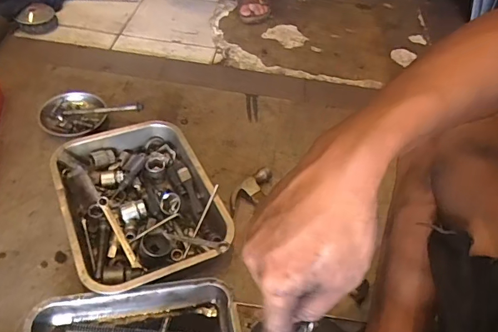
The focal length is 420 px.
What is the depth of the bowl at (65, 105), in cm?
96.2
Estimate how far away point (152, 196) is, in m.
0.759
